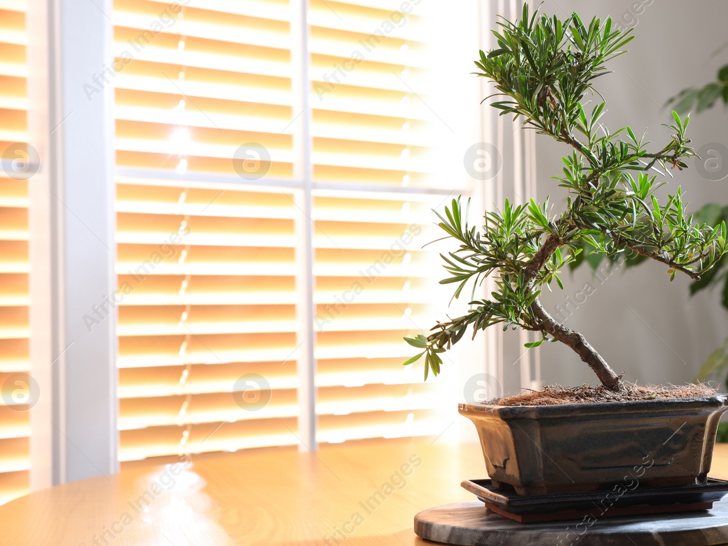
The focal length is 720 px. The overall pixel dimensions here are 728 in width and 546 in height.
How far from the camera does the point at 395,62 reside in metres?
2.13

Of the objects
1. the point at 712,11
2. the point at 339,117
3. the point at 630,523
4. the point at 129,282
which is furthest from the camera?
the point at 712,11

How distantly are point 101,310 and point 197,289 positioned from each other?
26cm

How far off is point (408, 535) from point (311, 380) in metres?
1.23

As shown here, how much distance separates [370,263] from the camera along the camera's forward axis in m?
2.06

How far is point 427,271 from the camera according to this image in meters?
2.13

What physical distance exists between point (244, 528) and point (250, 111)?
1363 mm

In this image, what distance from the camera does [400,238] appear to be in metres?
2.10

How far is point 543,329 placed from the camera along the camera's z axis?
676 millimetres

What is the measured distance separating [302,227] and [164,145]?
16.4 inches

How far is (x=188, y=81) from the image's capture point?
184 cm

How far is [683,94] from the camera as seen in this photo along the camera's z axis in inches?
82.1

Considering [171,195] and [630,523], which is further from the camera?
[171,195]

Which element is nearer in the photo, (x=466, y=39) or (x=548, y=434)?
(x=548, y=434)

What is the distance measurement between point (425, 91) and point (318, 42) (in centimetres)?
36

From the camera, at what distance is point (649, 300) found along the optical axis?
90.2 inches

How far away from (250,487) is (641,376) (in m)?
1.63

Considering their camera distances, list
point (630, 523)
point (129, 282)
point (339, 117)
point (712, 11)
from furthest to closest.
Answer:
point (712, 11) → point (339, 117) → point (129, 282) → point (630, 523)

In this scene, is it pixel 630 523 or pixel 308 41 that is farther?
pixel 308 41

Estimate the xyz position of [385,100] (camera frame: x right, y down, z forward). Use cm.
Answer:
(7, -51, 212)

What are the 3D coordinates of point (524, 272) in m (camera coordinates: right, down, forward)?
(0.15, 0.00, 0.66)

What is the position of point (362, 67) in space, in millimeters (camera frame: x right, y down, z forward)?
(-5, -597, 2086)

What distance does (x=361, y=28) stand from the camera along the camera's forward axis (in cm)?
208
